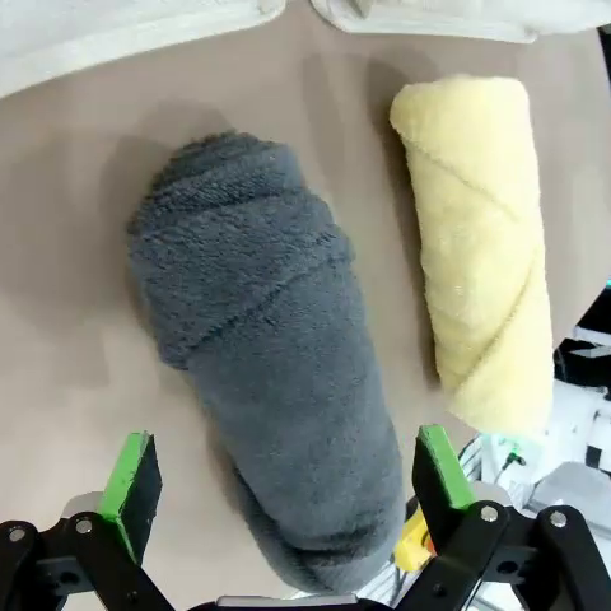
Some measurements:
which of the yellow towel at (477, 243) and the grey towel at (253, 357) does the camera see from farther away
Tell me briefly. Probably the yellow towel.
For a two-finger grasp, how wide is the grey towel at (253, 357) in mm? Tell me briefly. Around 68 mm, I'd say.
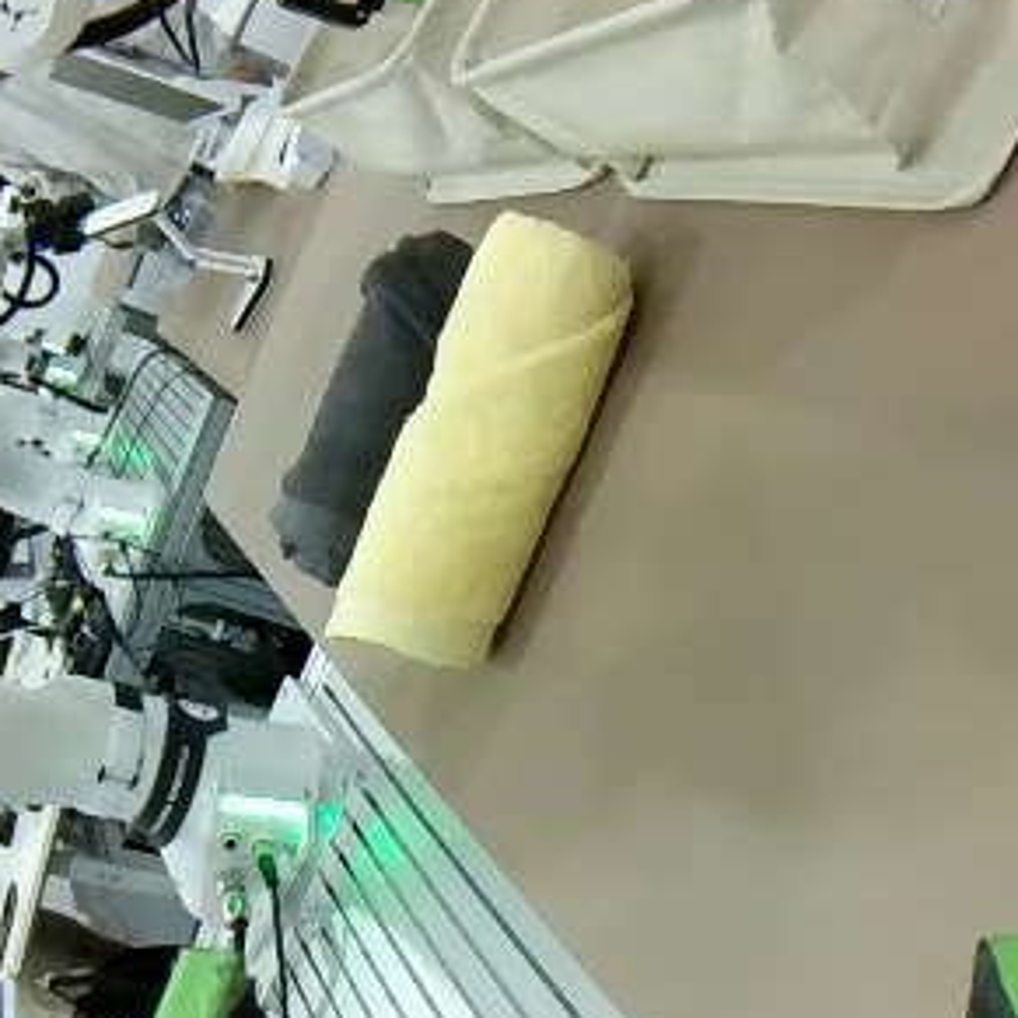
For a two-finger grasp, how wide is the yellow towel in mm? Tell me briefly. Around 80 mm, I'd say.
